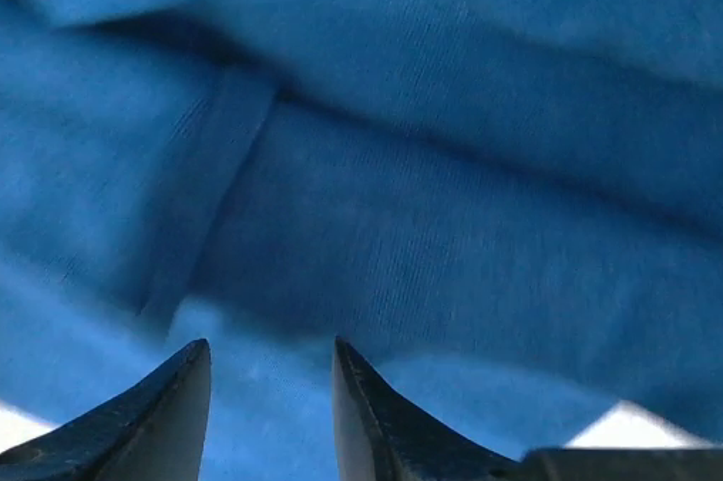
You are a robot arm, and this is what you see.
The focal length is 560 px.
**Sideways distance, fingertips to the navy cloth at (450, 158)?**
35 mm to the right.

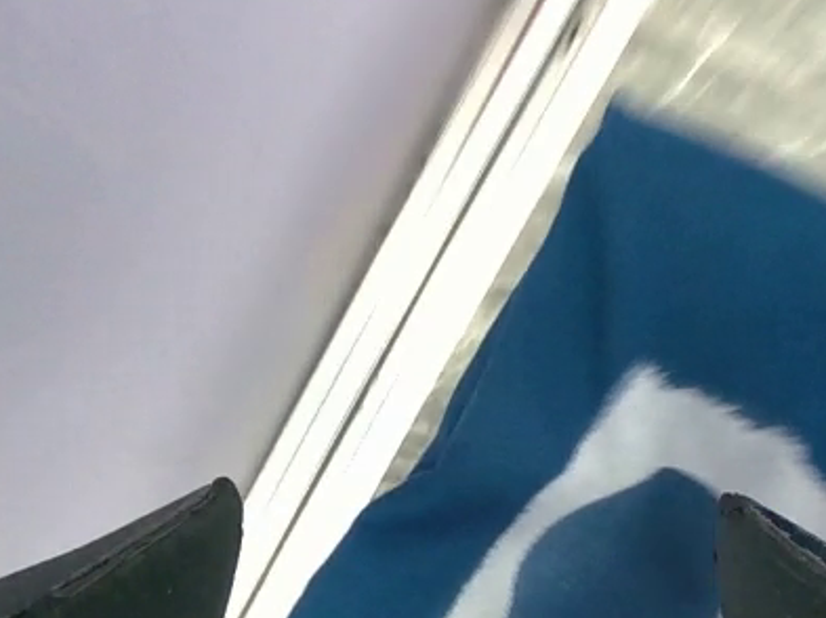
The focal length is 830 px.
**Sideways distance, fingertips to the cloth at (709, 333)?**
61 mm to the right.

